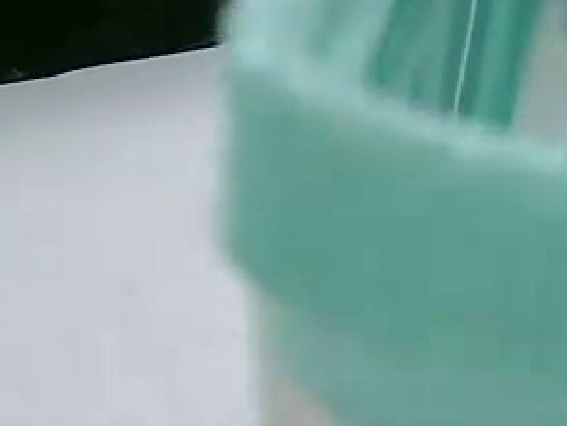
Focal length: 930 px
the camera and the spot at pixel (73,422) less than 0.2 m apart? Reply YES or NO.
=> NO
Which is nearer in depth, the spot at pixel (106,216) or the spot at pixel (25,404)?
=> The spot at pixel (25,404)
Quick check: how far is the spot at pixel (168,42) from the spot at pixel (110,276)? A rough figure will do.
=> Roughly 0.31 m
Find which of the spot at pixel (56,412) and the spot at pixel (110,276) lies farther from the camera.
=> The spot at pixel (110,276)
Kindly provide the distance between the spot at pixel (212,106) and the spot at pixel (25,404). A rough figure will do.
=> Roughly 0.18 m
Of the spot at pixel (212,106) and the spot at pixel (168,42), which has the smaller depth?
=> The spot at pixel (212,106)
